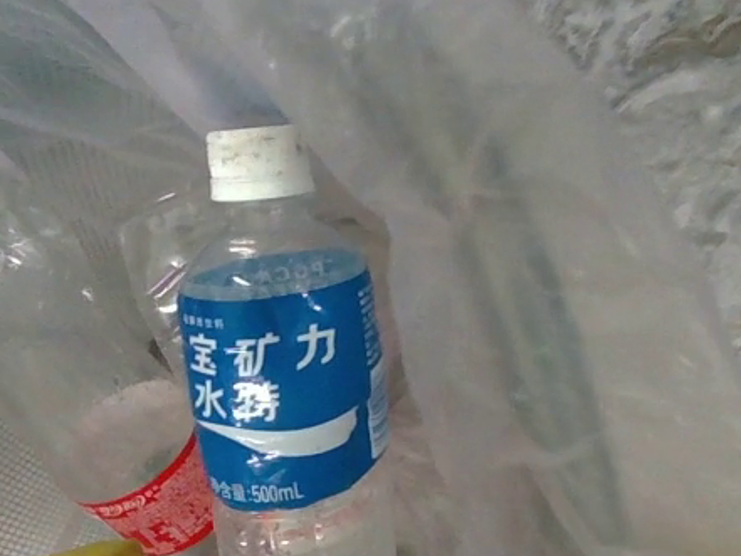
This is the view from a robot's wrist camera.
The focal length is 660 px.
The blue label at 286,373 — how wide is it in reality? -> It measures about 6.0 cm.
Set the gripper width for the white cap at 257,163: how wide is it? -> I'd say 2.0 cm.
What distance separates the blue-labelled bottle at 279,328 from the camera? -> Its depth is about 18.5 cm.
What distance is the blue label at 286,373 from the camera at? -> Roughly 18.7 cm.
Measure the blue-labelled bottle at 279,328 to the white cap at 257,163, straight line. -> I get 4.8 cm.
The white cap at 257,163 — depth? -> Estimated at 18.8 cm.
